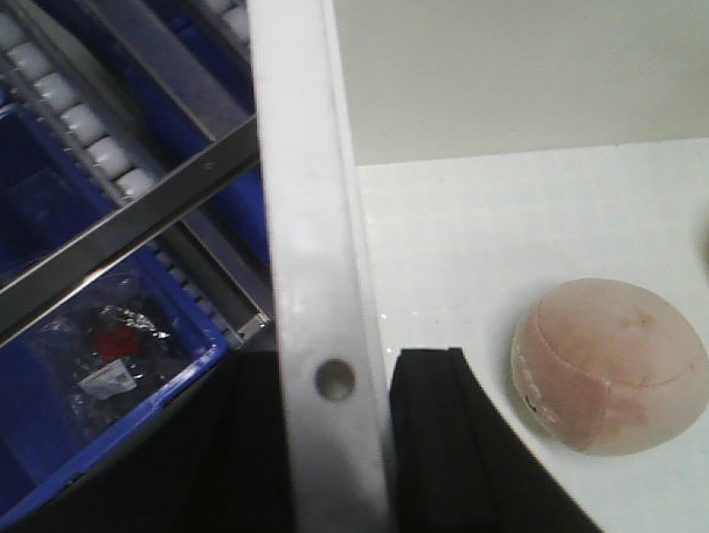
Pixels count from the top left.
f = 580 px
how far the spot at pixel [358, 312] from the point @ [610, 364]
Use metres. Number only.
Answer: 0.200
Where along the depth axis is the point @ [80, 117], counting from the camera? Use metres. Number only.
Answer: 0.478
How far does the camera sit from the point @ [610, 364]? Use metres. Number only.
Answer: 0.247
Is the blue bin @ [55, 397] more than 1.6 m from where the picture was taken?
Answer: Nope
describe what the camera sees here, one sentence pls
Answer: A blurry close view with a pale vertical bar and dark gripper fingers in the middle, a rounded pinkish-tan object on a white surface to the right, and blue bins with metal rails and white rollers to the left.
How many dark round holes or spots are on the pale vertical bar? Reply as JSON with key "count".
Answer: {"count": 1}
